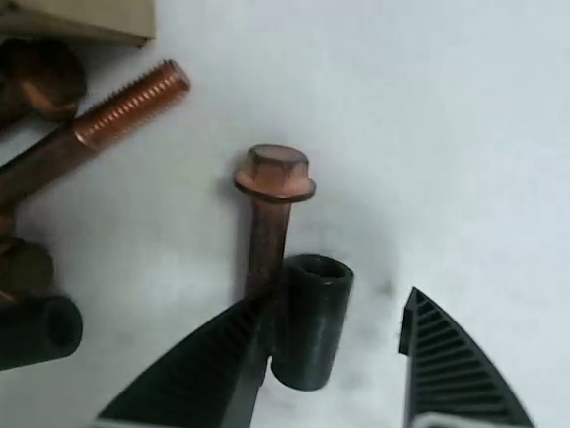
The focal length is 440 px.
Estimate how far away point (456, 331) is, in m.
0.110
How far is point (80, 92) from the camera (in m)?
0.124
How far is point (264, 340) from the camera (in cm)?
12.1
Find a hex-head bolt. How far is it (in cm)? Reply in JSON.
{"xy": [272, 188], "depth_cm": 12.1}
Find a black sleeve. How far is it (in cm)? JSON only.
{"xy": [313, 320], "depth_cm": 12.5}
